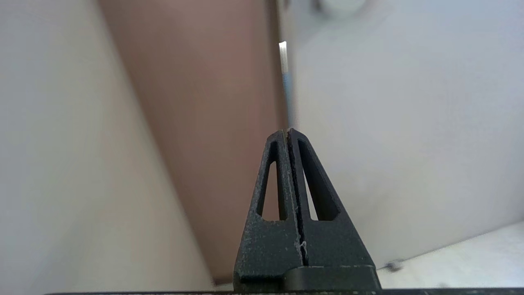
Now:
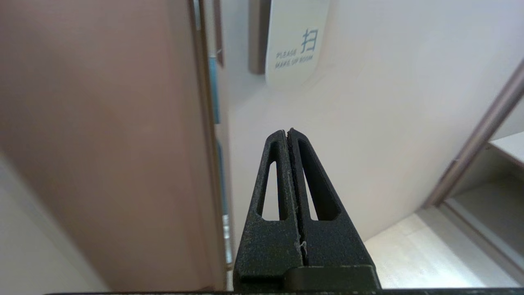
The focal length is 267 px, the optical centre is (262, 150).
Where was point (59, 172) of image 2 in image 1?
[158, 120]
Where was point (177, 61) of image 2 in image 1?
[253, 20]
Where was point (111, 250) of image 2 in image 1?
[191, 205]
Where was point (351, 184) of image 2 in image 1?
[428, 157]
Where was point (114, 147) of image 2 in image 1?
[199, 101]
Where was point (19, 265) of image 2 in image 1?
[129, 159]
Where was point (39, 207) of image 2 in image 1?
[143, 135]
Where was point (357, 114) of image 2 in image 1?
[430, 67]
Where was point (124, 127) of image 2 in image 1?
[208, 83]
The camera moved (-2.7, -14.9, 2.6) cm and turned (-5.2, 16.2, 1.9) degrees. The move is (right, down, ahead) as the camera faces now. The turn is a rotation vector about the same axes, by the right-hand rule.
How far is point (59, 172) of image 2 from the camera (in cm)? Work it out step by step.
Same point in image 1: (158, 120)
Lens distortion: small
Without the rotation = (158, 120) rotated by (5.2, -16.2, -1.9) degrees = (53, 93)
Parallax in y = 93 − 172 = -79 px
Pixels from centre = 93 − 150 = -57 px
Depth = (focal length × move down − pixels from centre × move ahead) / parallax = (267 × (-14.9) − (-57) × 2.6) / (-79) = (-3978.3 − (-148.2)) / (-79) = -3830.1 / (-79) = 48.5 cm
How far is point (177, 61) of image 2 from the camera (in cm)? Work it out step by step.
Same point in image 1: (253, 20)
Lens distortion: small
Without the rotation = (253, 20) rotated by (5.2, -16.2, -1.9) degrees = (167, -18)
Parallax in y = -18 − 61 = -79 px
Pixels from centre = -18 − 150 = -168 px
Depth = (focal length × move down − pixels from centre × move ahead) / parallax = (267 × (-14.9) − (-168) × 2.6) / (-79) = (-3978.3 − (-436.8)) / (-79) = -3541.5 / (-79) = 44.8 cm
